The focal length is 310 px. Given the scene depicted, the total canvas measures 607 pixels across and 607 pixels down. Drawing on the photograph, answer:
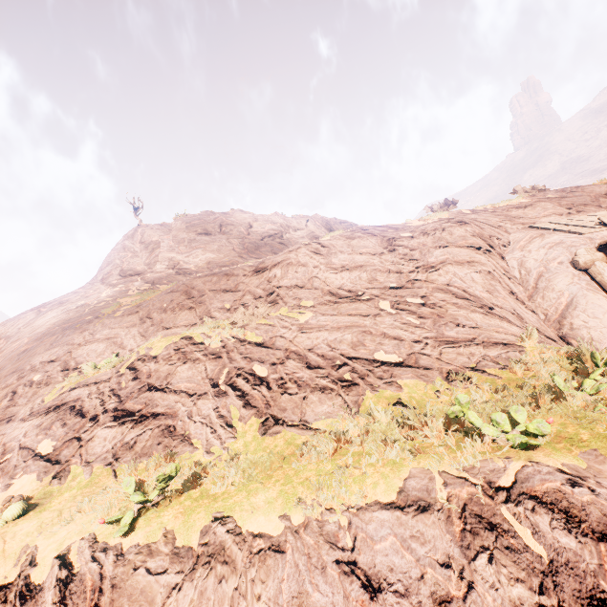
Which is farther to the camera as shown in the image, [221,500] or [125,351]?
[125,351]

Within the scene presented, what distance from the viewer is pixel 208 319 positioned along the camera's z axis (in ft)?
30.9

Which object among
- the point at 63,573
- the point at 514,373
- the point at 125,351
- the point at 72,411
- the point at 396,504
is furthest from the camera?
the point at 125,351

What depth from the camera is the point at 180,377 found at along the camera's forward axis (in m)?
6.58

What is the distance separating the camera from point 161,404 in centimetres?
596

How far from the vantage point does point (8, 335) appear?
20962mm

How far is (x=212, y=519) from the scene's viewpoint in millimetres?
3083

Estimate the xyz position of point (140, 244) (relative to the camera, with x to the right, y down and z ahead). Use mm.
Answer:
(-16930, -6164, 31833)

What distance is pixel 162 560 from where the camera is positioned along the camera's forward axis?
2.86 meters

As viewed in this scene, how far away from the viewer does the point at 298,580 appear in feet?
8.16

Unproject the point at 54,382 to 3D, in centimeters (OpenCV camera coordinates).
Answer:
(-780, 249, 959)

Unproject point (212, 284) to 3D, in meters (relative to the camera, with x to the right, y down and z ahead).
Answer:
(-3.65, -0.77, 12.26)

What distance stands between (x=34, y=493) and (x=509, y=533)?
6370 millimetres

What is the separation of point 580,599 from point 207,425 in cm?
480

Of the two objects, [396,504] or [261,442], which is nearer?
[396,504]

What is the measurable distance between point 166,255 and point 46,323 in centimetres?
1241

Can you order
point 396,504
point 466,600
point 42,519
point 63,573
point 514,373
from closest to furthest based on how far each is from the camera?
point 466,600
point 396,504
point 63,573
point 42,519
point 514,373

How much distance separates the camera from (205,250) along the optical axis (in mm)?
30296

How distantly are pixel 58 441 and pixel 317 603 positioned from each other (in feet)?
19.4

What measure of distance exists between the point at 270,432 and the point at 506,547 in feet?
11.0

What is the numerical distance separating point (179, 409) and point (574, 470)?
5.63m

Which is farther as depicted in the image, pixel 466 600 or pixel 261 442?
pixel 261 442

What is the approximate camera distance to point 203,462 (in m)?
4.58
